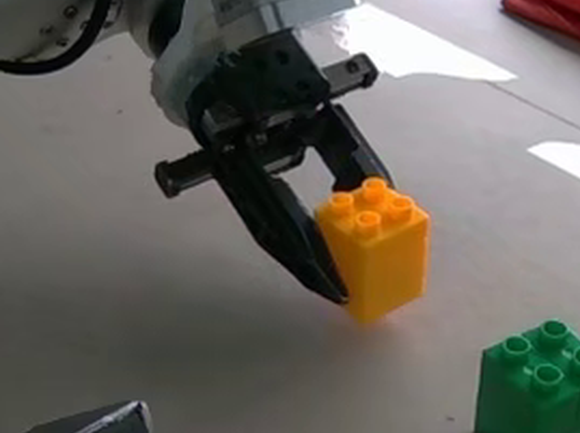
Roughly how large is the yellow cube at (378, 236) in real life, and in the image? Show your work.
Actual size ~ 4.6 cm
Edges: (360, 188), (404, 305)
Apparent size = sqrt((404 - 360)**2 + (305 - 188)**2) = 125 px
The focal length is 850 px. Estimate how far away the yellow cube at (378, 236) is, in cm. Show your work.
Depth = focal length * actual size / apparent size = 850 * 4.6 / 125 = 31.3 cm
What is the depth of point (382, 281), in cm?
30.8
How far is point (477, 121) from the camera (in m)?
0.45
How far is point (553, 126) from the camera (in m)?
0.45
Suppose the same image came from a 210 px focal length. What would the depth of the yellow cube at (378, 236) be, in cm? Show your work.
Depth = focal length * actual size / apparent size = 210 * 4.6 / 125 = 7.7 cm
